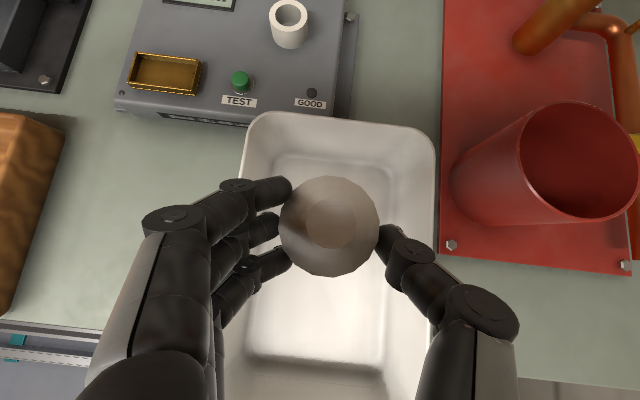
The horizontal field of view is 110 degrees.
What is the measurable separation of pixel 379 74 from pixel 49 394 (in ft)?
5.932

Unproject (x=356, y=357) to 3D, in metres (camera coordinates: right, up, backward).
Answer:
(0.044, -0.192, -0.278)

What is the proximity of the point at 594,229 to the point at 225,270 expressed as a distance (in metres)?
0.466

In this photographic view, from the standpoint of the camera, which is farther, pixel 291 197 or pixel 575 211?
pixel 575 211

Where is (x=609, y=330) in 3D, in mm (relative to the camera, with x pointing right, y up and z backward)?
(376, -170, -296)

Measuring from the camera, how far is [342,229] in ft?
0.352

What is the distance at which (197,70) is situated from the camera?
11.25 inches

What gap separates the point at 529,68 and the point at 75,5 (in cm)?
69.7

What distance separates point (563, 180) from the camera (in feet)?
0.878

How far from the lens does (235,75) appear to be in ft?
0.925

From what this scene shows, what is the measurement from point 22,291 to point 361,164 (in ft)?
1.502

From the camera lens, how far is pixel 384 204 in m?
0.311

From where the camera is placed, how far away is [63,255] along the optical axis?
0.953ft

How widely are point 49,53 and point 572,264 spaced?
78.3cm

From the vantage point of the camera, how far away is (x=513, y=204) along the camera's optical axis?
0.742ft

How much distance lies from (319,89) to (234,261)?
10.32 inches

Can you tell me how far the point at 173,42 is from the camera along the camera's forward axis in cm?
30.2

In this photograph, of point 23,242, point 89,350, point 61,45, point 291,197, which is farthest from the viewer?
point 89,350

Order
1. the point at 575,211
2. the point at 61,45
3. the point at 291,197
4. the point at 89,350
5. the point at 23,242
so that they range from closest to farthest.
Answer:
the point at 291,197
the point at 575,211
the point at 23,242
the point at 61,45
the point at 89,350

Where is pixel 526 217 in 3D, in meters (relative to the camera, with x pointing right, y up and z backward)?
(0.208, -0.018, -0.230)

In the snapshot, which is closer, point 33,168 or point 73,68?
point 33,168

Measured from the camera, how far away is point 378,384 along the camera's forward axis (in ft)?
0.846
